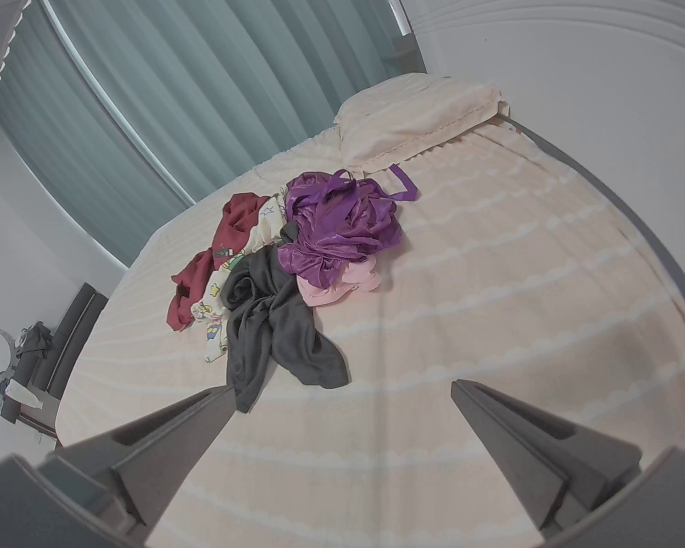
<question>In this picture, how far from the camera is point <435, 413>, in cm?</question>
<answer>20.5 centimetres</answer>
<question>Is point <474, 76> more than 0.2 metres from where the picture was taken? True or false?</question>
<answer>true</answer>
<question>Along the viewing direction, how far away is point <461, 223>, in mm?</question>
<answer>337 millimetres</answer>
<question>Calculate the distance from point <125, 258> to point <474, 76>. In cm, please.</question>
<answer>334.8 centimetres</answer>
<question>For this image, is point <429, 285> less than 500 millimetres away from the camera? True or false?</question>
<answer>true</answer>
